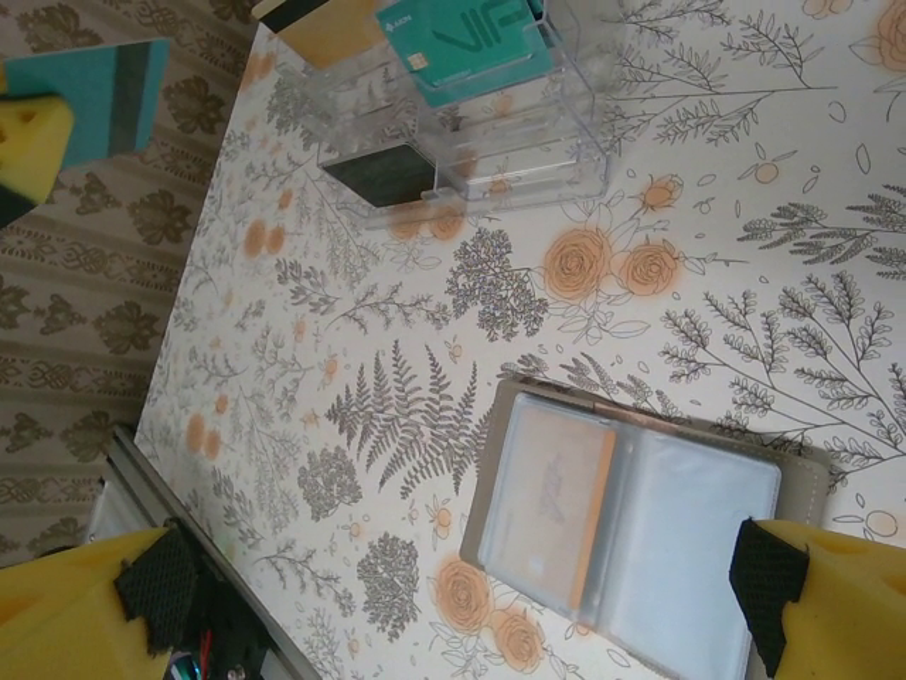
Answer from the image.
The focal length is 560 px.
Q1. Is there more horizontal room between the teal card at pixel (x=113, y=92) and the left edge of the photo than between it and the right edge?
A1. no

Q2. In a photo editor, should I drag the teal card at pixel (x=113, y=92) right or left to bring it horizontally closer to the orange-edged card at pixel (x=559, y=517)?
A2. right

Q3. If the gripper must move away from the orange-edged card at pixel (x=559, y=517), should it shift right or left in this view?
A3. left

